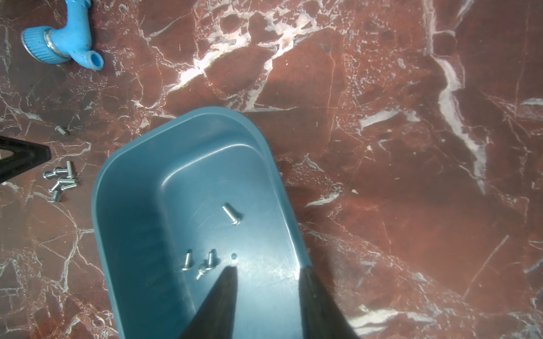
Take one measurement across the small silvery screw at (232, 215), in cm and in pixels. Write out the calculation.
True size ≈ 2.4 cm
Edge pixels: (223, 205), (238, 223)
Apparent size = sqrt((238 - 223)^2 + (223 - 205)^2) = 23 px
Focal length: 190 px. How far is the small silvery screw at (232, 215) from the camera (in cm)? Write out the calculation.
Distance from the camera = focal length * true size / apparent size = 190 * 2.4 / 23 = 19.8 cm
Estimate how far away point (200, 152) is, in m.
0.21
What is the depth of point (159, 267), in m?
0.20
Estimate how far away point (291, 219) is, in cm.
12.6
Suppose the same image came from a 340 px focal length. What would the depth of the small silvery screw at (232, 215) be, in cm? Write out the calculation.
Distance from the camera = focal length * true size / apparent size = 340 * 2.4 / 23 = 35.5 cm
